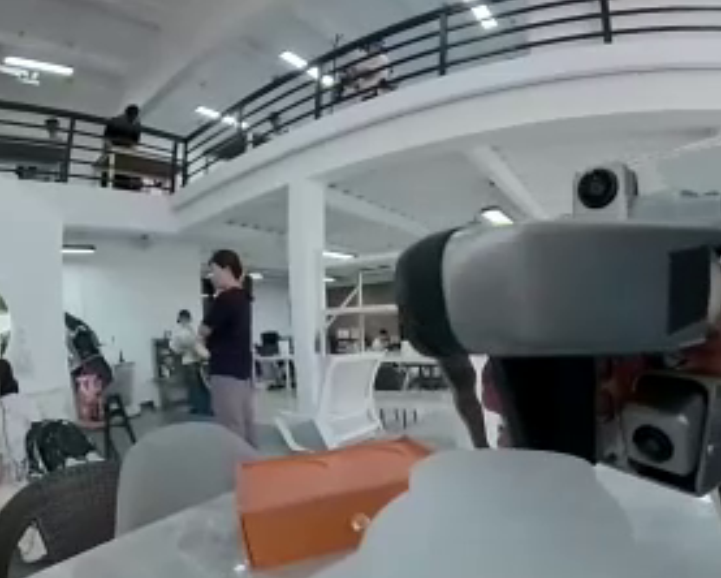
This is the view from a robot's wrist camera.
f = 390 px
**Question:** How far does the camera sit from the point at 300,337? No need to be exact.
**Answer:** 3.8 meters

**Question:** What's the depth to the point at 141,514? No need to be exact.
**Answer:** 0.7 meters

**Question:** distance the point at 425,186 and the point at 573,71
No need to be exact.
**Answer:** 2.5 meters

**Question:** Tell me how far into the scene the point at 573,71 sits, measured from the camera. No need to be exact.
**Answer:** 2.3 meters

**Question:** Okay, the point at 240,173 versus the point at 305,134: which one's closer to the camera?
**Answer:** The point at 305,134

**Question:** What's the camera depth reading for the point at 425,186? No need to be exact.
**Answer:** 4.7 meters

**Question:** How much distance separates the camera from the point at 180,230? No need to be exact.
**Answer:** 5.2 meters

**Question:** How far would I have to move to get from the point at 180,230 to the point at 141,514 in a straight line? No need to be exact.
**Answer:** 5.1 meters

